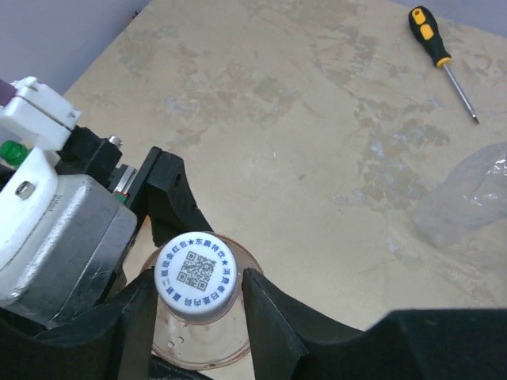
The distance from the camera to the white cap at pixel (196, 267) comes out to twelve centimetres.
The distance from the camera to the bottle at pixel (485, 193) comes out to twenty-eight centimetres.
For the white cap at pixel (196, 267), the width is three centimetres.
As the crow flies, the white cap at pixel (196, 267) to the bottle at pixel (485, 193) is twenty-eight centimetres.
